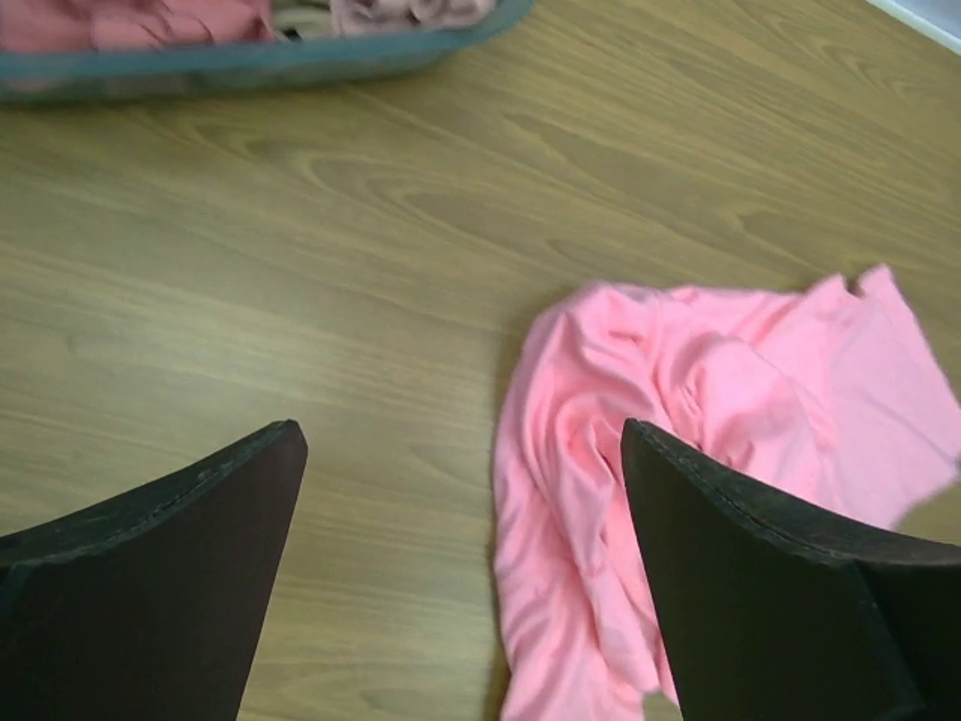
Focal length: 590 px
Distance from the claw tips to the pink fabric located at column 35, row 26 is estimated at 11.0 inches.
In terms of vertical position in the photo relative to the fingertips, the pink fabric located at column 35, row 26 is further up.
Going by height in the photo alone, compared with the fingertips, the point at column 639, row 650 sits lower.
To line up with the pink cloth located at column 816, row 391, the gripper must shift right.
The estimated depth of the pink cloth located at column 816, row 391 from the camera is 17.1 inches.
